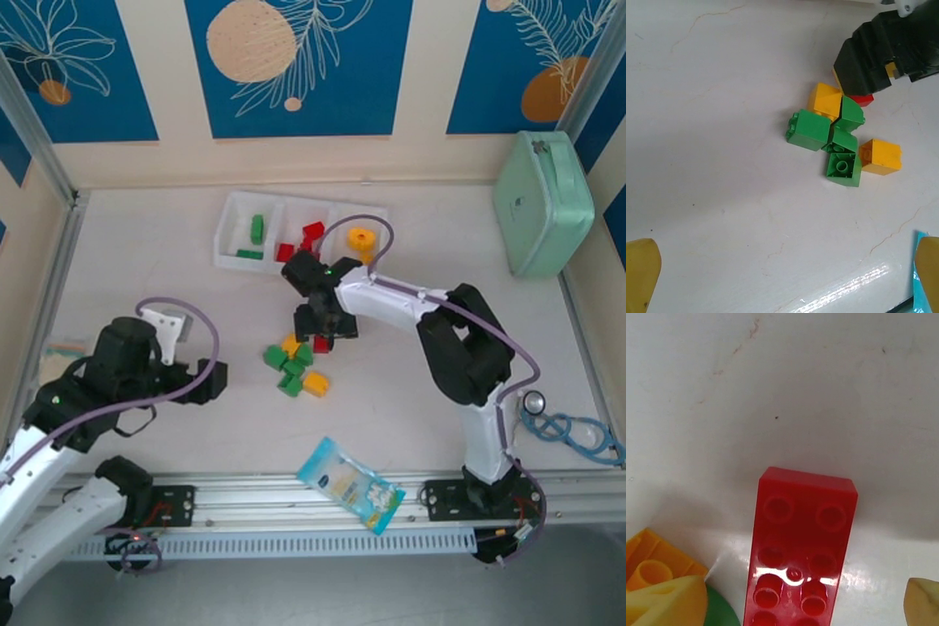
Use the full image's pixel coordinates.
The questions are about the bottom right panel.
<question>Move the end effector until it points at the red two-by-four brick seen at column 800, row 558 — how far in each direction, sideways and vertical (centimetres)?</question>
<answer>left 0.2, then up 0.8</answer>
<question>Move the end effector until it points at the orange brick seen at column 639, row 569 — how far in each direction, sideways and vertical (centimetres)?</question>
<answer>left 5.7, then up 0.4</answer>
<question>What forward distance along the approach axis separates the fingertips from the red two-by-four brick seen at column 800, row 558 (centimetres)? Leave out the unit.</question>
<answer>0.6</answer>
